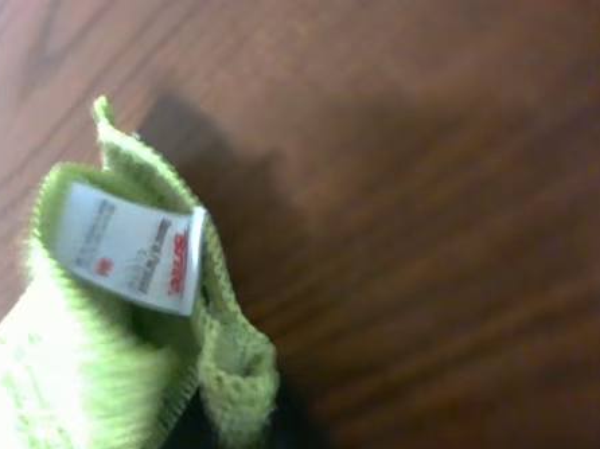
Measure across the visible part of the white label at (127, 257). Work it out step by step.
True size ≈ 2.0 cm
Opposite edges: (120, 295), (138, 204)
Apparent size = √((138 - 120)² + (295 - 204)²) = 93 px
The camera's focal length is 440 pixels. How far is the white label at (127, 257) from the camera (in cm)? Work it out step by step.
Distance = focal length × true size / apparent size = 440 × 2.0 / 93 = 9.5 cm
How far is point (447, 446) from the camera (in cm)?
7.6
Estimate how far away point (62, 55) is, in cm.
16.5
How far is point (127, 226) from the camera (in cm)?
9.5
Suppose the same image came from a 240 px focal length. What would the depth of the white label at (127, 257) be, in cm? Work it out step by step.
Distance = focal length × true size / apparent size = 240 × 2.0 / 93 = 5.2 cm
